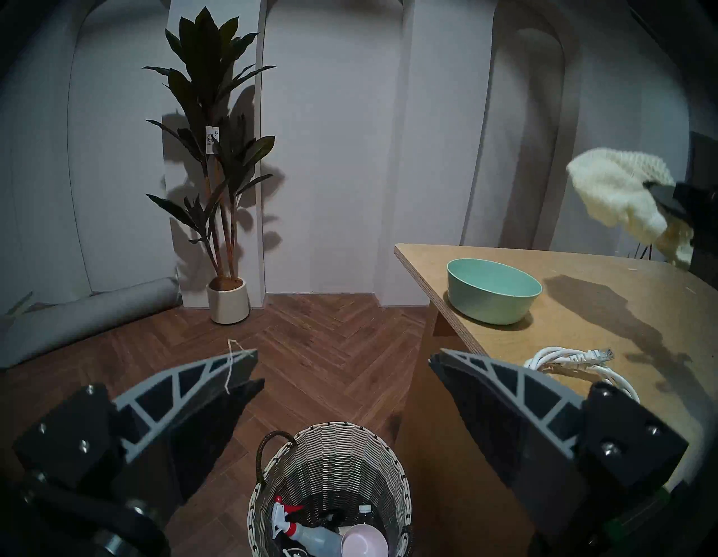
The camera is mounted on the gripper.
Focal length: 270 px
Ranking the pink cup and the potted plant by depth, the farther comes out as the potted plant.
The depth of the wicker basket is 65 cm.
